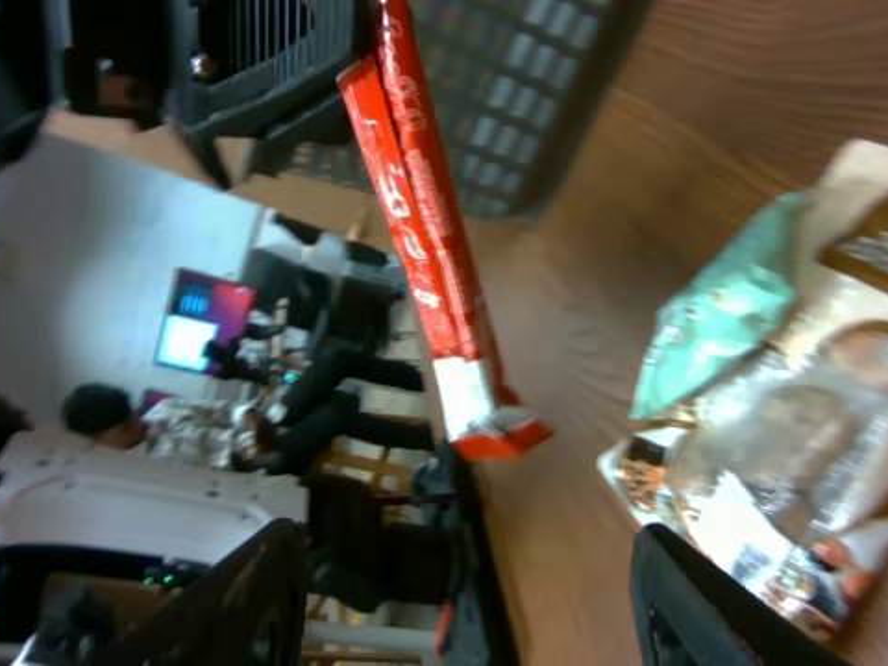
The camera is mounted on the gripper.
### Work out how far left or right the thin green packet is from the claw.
Right 4 inches

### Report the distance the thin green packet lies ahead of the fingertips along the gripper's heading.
7 inches

